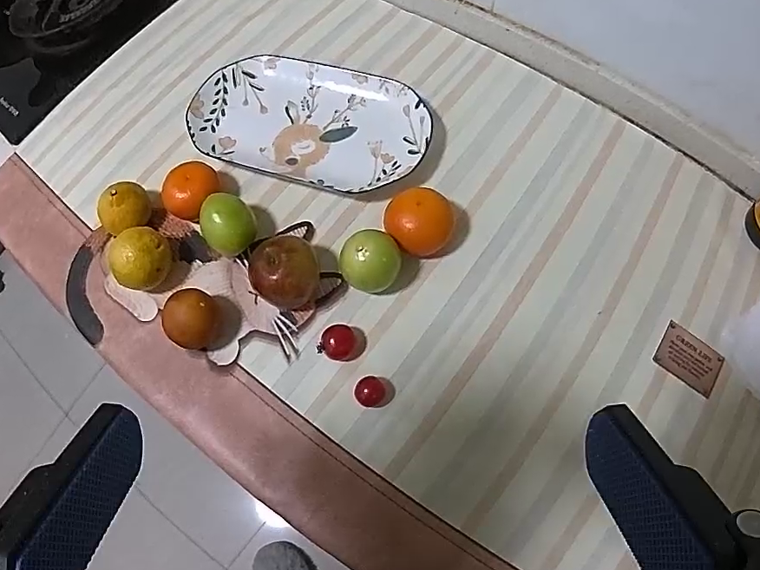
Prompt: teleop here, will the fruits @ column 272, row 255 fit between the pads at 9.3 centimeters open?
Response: Yes.

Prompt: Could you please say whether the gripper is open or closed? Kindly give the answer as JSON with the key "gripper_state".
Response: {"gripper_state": "open"}

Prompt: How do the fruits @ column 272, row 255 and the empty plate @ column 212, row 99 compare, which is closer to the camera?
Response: The fruits.

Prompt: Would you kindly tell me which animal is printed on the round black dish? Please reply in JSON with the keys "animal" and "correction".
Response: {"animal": "looks like a deer or fawn", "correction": "The dish is not round and black; it is oblong and white with a dark rim."}

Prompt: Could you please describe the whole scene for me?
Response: A striped surface with a brownish-pink border holds an assortment of round fruit-like items in orange, yellow, green, brown and red, some of them resting over a picture of a cat. Near them is an oblong white dish with a painted animal and plant design. Two dark gripper fingers reach in from the lower corners, and pale floor tiles are visible at the lower left.

